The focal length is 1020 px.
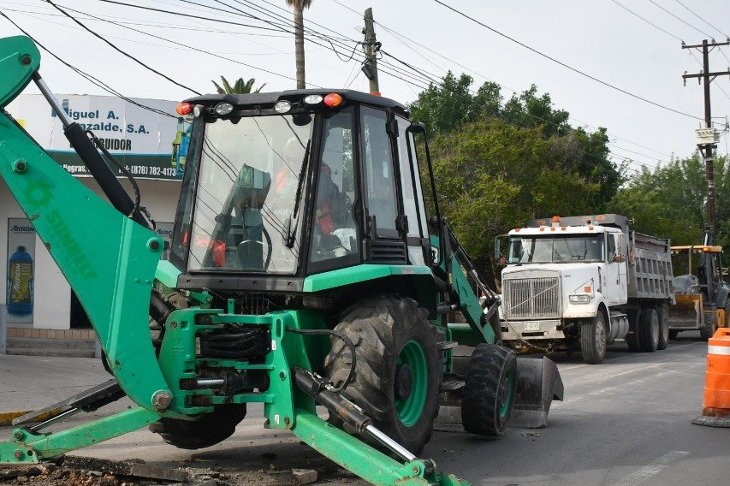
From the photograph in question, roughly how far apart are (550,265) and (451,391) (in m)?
12.7

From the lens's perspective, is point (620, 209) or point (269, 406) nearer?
point (269, 406)

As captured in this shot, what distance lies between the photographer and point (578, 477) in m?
8.51

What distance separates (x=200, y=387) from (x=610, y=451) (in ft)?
14.4

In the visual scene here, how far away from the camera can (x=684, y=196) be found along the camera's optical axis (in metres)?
59.4

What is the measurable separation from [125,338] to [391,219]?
2645mm

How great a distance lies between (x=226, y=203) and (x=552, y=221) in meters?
16.4

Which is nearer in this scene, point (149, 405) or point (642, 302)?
point (149, 405)

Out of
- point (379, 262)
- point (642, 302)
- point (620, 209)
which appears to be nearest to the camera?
point (379, 262)

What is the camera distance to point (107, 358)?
282 inches

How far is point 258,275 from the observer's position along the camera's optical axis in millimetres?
7916

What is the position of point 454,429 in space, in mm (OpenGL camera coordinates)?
(955, -2016, -11075)

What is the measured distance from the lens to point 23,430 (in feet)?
25.7

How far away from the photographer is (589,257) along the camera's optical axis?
2280cm

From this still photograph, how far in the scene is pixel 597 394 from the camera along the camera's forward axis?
15.1 meters

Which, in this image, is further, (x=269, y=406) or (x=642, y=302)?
(x=642, y=302)

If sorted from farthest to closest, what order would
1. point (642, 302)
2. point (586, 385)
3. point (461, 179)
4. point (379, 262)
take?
point (461, 179)
point (642, 302)
point (586, 385)
point (379, 262)

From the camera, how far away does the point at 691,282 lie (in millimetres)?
30872

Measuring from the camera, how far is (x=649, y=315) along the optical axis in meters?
25.8

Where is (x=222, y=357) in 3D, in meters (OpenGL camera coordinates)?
(-1.10, -0.87, -7.71)

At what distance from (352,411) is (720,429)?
584 cm

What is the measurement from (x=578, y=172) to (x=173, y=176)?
24.8 metres

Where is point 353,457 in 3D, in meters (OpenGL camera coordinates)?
(-0.08, -1.51, -7.13)
